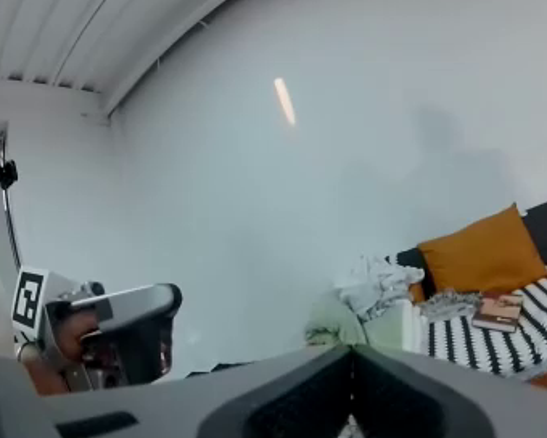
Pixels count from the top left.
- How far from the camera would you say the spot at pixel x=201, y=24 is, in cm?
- Roughly 160.7 cm from the viewpoint.
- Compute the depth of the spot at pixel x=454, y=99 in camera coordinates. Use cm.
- About 87.6 cm.
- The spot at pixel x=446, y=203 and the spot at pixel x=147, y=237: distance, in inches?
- 86.6 in or so.
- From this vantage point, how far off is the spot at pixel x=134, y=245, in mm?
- Somewhere near 2191 mm.
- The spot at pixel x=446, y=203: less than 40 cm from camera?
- No
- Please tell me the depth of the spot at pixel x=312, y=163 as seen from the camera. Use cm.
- Roughly 128.0 cm from the viewpoint.
